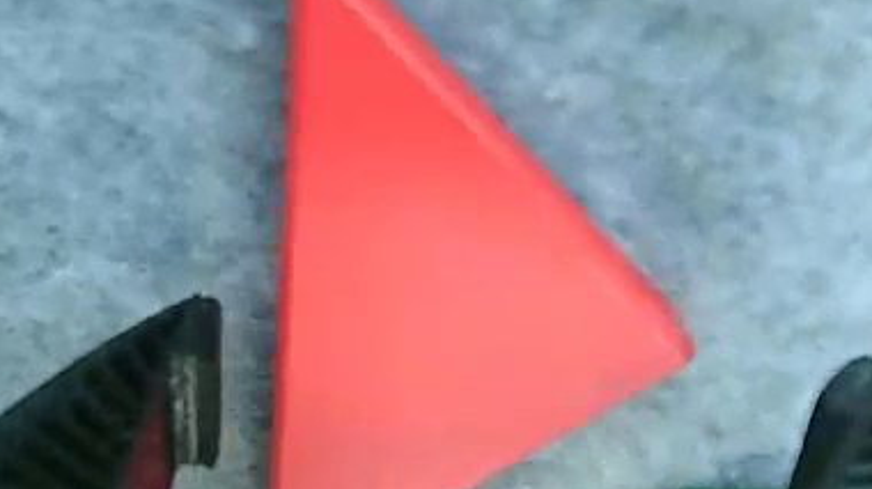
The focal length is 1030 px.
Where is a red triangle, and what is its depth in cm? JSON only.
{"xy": [464, 322], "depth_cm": 11.2}
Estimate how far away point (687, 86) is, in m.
0.11
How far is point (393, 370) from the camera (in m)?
0.12
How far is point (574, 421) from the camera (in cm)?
11.7
